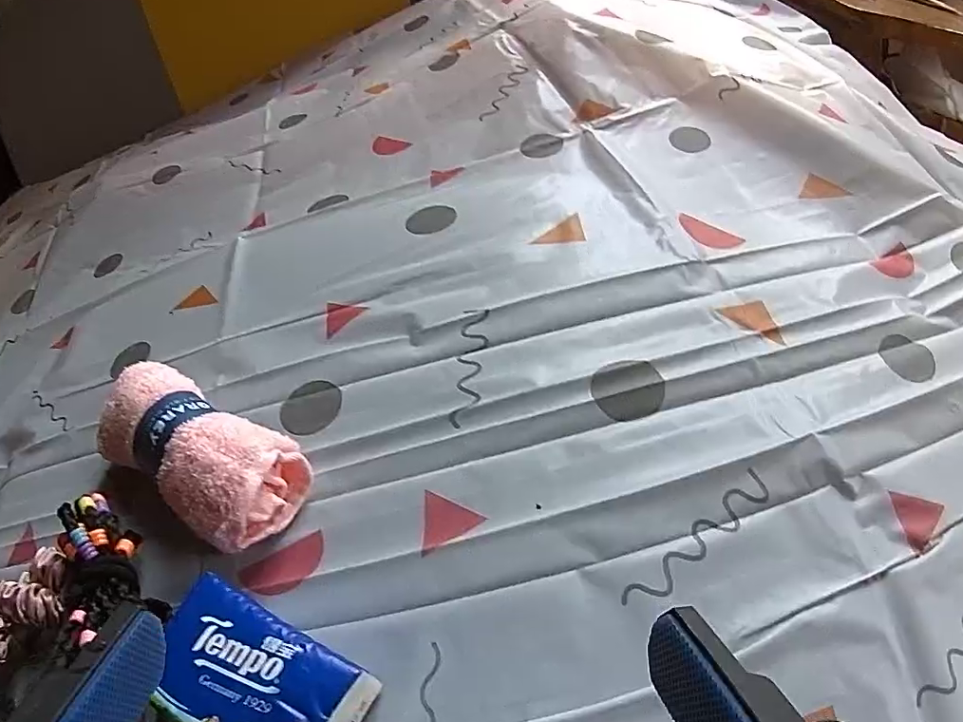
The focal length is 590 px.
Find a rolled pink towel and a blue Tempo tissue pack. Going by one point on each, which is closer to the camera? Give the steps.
Rolled pink towel: at (211, 455), depth ≈ 21.3 cm
Blue Tempo tissue pack: at (268, 693), depth ≈ 16.4 cm
Comparison: 16.4 < 21.3
Closer to the camera: blue Tempo tissue pack
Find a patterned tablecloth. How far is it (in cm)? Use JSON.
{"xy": [600, 308], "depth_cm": 25.1}
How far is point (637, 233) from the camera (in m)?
0.273
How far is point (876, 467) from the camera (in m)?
0.170
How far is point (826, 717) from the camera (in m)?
0.131
